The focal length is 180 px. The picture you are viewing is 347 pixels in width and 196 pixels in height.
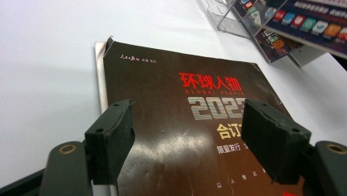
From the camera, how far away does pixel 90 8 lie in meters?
0.172

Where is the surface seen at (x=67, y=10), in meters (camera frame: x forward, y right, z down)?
(0.157, -0.095, -0.079)

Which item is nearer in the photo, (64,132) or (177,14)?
(64,132)

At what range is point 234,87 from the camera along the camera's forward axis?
19.6cm

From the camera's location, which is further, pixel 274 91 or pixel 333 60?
pixel 333 60

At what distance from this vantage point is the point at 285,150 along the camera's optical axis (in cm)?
6.4

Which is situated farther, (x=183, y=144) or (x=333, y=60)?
(x=333, y=60)

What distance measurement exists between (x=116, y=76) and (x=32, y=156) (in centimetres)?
7.0

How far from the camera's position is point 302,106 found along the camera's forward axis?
0.250 m

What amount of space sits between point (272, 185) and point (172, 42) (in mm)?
167

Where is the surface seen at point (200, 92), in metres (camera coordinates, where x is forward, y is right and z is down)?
(0.166, 0.026, -0.005)

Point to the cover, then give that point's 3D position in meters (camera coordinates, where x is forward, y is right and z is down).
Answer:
(184, 122), at (0.138, 0.009, 0.019)

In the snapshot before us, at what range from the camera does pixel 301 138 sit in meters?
0.062

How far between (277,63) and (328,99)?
116 millimetres

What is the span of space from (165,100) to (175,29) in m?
0.115

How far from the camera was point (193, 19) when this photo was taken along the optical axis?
255 mm

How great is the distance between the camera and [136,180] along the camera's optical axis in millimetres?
100

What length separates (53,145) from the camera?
96 mm
